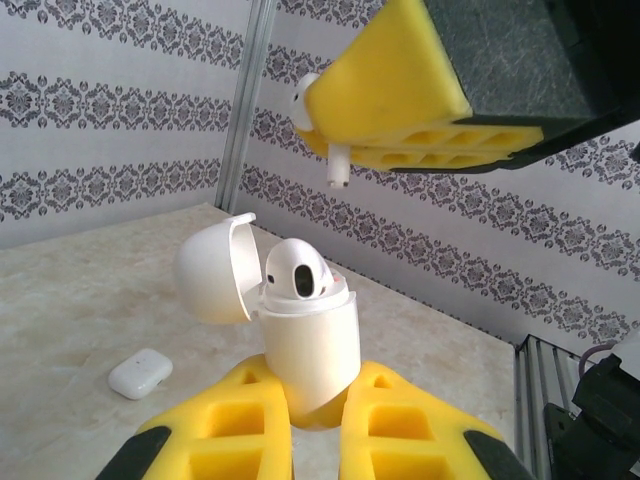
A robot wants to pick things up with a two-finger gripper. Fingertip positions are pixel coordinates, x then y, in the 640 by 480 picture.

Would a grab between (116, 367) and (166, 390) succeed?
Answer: Yes

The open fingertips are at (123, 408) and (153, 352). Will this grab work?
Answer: Yes

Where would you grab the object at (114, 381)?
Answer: [[109, 366], [165, 399]]

